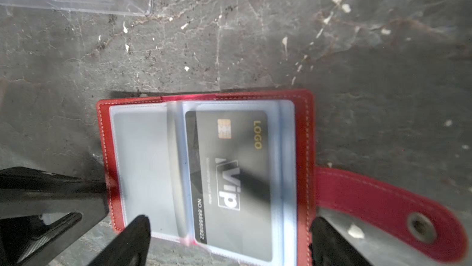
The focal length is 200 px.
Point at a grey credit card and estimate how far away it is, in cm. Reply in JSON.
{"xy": [228, 150], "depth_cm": 12.4}
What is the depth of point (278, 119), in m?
0.110
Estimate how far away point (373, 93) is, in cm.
10.2
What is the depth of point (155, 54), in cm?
14.7
